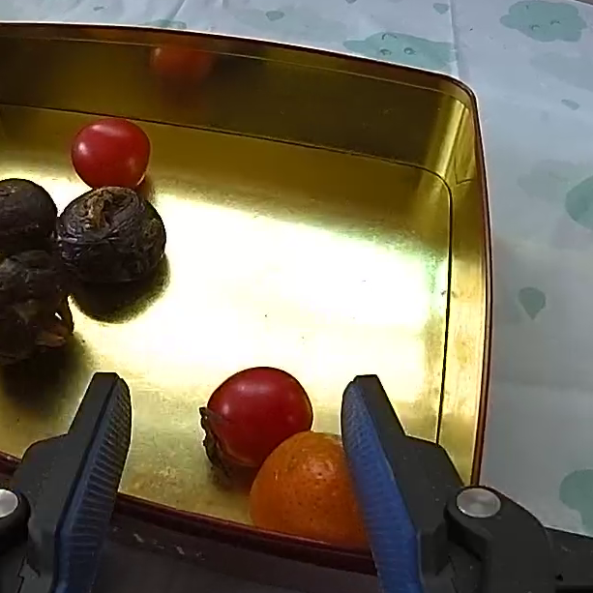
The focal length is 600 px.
The picture puts the orange at pixel <305, 495> at a depth of 5 in.
